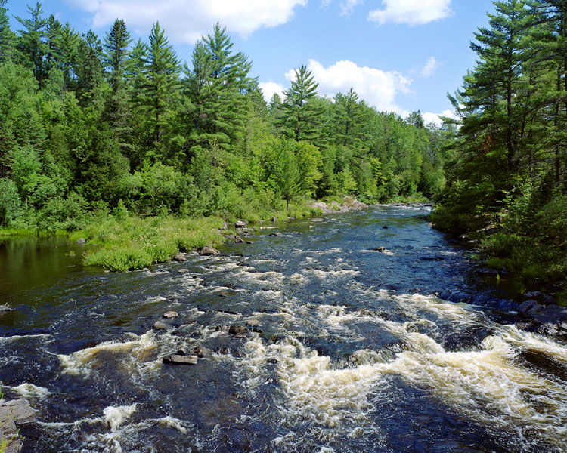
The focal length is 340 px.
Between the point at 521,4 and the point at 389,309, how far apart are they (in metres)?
26.8

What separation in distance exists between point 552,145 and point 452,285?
9.14 m

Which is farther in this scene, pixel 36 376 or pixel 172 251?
pixel 172 251

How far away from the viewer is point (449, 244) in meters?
27.5

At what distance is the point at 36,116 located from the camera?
40531 millimetres

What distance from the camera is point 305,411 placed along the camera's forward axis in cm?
761

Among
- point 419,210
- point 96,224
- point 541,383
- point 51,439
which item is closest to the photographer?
point 51,439

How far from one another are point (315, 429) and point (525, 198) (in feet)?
56.7

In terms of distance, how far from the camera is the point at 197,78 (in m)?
44.4

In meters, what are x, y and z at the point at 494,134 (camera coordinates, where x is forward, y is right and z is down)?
(27.80, 17.29, -7.60)

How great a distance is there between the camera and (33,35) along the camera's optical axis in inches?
2734

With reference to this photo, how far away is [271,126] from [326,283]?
66.0 metres

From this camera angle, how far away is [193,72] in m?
44.8

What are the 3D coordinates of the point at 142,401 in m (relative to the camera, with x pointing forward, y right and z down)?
(7.93, -3.30, 4.10)

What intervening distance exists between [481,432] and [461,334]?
474cm

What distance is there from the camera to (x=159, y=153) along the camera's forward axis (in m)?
43.4

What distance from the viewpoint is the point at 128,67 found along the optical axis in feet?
199

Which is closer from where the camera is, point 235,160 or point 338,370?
point 338,370

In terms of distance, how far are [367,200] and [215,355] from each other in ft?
224

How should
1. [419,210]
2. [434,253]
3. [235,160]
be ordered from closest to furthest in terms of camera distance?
[434,253] < [235,160] < [419,210]

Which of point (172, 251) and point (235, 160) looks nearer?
point (172, 251)

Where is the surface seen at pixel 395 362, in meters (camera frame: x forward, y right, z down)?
(9.82, 3.26, 3.94)

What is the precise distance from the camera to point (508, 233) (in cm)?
1992
